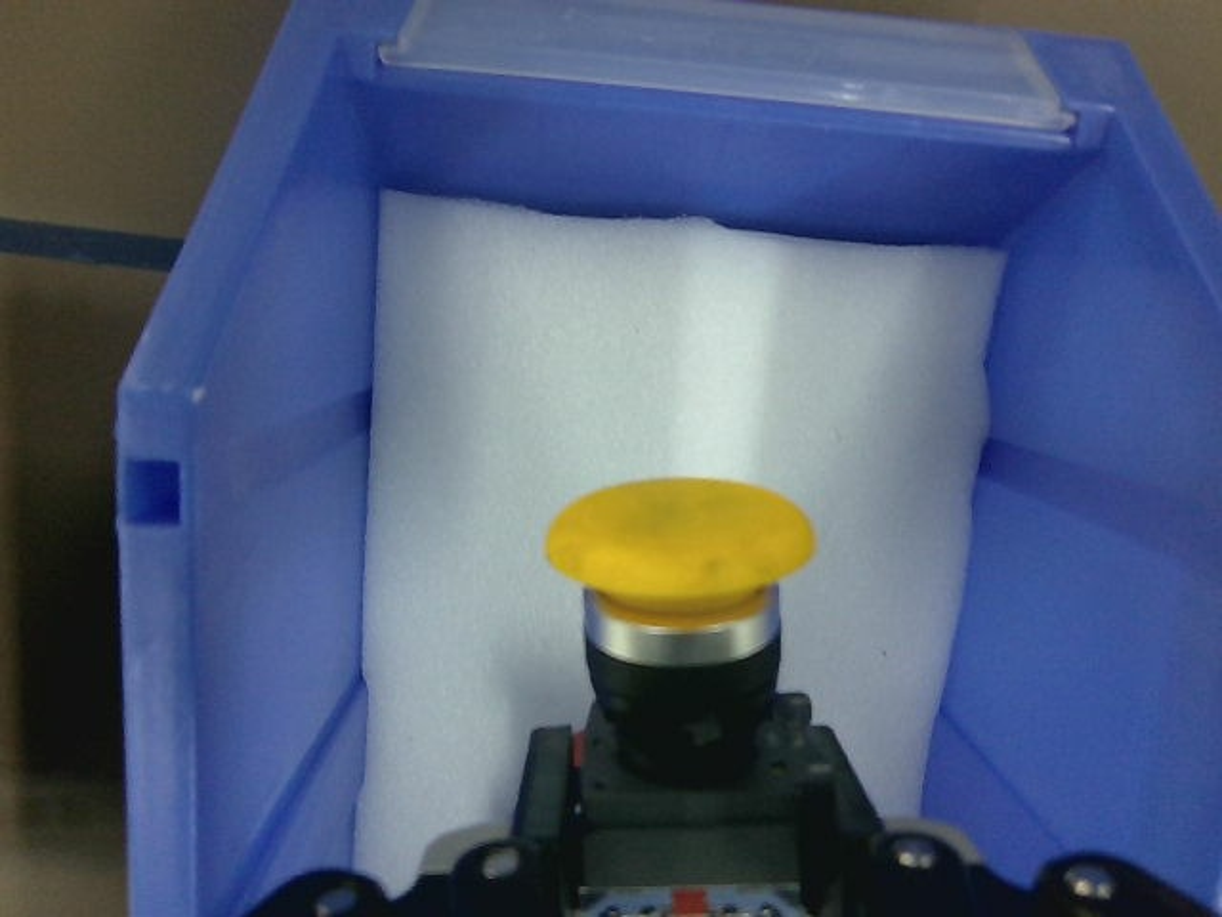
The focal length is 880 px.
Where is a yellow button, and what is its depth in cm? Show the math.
Pixel: (680, 549)
Opposite edges: (547, 550), (814, 550)
Apparent size = 814 - 547 = 267 px
Physical size: about 4.3 cm
Depth = focal length * physical size / apparent size = 880 * 4.3 / 267 = 14.2 cm
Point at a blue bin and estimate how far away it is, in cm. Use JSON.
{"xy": [1079, 736], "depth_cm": 21.4}
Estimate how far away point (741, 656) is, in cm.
13.2
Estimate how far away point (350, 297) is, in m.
0.222
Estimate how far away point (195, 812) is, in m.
0.152
